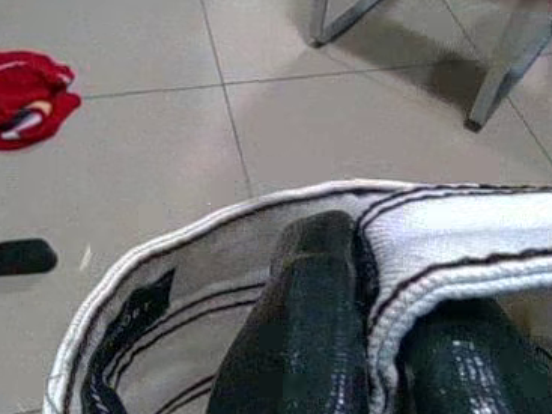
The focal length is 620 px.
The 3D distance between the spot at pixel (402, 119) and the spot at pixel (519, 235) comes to 107.9 cm.
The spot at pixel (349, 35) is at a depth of 124.4 cm.
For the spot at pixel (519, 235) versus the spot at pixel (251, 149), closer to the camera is the spot at pixel (519, 235).
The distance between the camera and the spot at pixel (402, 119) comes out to 111.3 cm.
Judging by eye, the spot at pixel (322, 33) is 119.8 cm from the camera.
